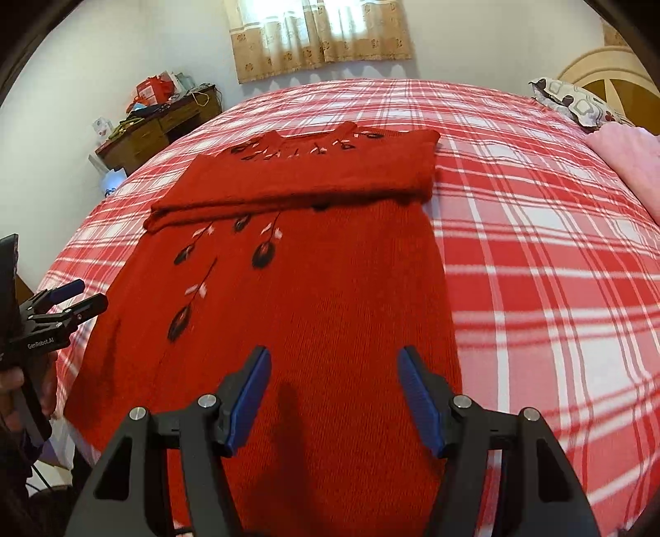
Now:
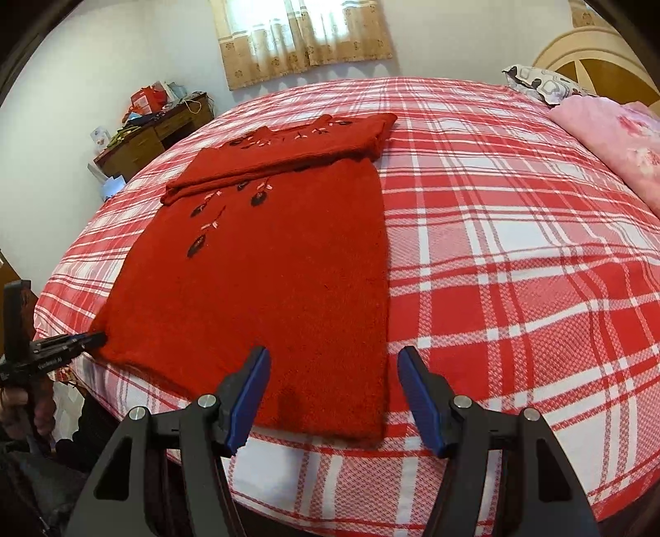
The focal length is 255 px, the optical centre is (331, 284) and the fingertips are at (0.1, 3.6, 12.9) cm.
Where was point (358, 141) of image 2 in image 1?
[403, 176]
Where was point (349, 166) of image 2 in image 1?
[392, 212]
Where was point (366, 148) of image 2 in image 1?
[416, 190]
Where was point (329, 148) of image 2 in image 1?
[364, 181]
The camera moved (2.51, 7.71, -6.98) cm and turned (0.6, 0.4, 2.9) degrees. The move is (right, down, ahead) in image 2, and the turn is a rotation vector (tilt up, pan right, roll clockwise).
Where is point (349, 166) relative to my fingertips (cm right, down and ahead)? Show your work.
Match in image 1: (392, 212)
Lens distortion: too large to triangulate
Depth ≈ 26.4 cm
Right of the camera ≈ 2.0 cm
Down from the camera ≈ -13.3 cm
From the fingertips = (right, down, depth) − fingertips = (2.0, -13.3, 26.4) − (0.1, 3.6, 12.9) = (1.9, -16.9, 13.5) cm
Between the fingers? no
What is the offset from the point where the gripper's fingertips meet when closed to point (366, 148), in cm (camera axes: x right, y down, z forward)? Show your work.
Match in image 1: (416, 190)
Lens distortion: large, but it has little effect on this depth
Without the rotation = (416, 190) rotated by (-0.6, -0.4, -2.9) degrees = (409, 189)
Shift in x = 409 − 366 = 43 px
Pixels from centre = 409 − 331 = 78 px
Depth = (focal length × move right − pixels from centre × move ahead) / shift = (255 × 2.51 − 78 × (-6.98)) / 43 = (640.05 − (-544.44)) / 43 = 1184.49 / 43 = 27.5 cm
Right of the camera ≈ 4.1 cm
Down from the camera ≈ -16.5 cm
From the fingertips = (right, down, depth) − fingertips = (4.1, -16.5, 27.5) − (0.1, 3.6, 12.9) = (4.0, -20.1, 14.6) cm
Between the fingers? no
